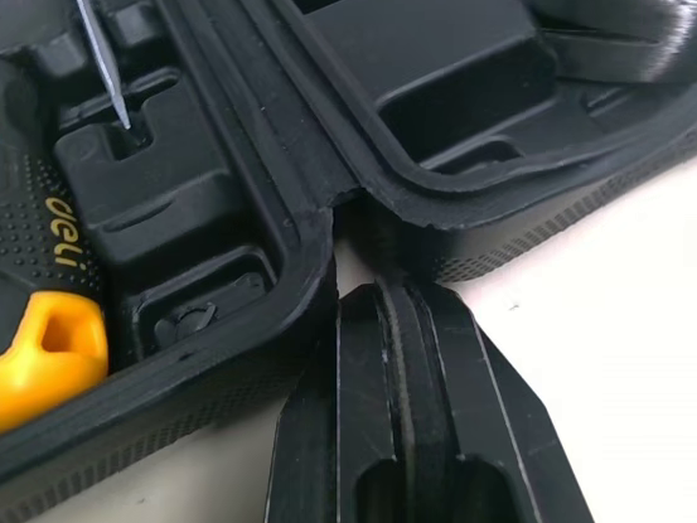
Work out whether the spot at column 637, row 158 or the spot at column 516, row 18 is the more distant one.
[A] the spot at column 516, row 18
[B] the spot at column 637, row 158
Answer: [A]
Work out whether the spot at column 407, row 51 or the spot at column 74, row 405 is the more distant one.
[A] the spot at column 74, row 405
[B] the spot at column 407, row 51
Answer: [B]
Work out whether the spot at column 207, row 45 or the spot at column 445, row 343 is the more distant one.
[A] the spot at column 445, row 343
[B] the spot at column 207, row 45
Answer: [B]
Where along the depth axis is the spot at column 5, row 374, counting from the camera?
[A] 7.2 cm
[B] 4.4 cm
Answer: [A]
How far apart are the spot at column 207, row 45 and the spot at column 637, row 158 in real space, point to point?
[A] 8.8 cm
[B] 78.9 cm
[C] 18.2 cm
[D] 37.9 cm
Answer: [A]
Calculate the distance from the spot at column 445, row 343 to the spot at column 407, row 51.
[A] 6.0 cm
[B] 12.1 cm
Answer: [A]
